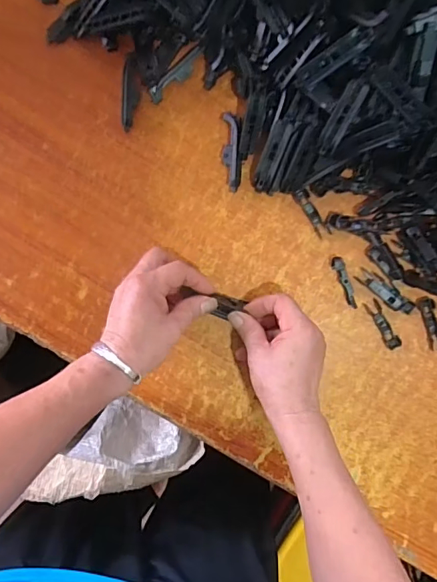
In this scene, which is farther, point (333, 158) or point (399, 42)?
point (333, 158)

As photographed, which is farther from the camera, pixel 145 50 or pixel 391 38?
pixel 145 50

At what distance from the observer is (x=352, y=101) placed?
1.317ft

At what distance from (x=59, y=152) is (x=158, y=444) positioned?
1.158ft

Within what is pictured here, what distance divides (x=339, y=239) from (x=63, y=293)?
0.294m

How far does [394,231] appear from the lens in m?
0.469

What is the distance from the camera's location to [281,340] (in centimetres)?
41.7

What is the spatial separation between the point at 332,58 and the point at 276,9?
0.061m

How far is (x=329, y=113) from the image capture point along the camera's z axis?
1.369 ft

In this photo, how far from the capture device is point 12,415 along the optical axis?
32.9 cm

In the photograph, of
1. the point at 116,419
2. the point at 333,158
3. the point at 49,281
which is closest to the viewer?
the point at 333,158

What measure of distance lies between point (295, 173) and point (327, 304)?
0.138m

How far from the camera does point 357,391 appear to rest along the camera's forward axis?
487 millimetres

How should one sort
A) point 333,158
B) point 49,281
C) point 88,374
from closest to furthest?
point 88,374
point 333,158
point 49,281

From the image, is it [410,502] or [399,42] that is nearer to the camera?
[399,42]

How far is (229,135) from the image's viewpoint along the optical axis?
18.25 inches

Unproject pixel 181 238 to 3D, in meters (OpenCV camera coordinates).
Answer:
(-0.039, -0.055, 0.477)

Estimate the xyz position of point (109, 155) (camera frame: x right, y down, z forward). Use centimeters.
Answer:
(-11.2, -14.0, 47.2)

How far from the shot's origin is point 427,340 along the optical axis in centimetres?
47.9

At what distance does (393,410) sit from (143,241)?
0.320 meters

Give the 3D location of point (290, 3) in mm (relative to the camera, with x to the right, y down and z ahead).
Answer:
(59, -232, 369)

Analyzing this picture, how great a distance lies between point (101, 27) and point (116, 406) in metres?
0.442

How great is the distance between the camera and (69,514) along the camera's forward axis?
0.563 meters
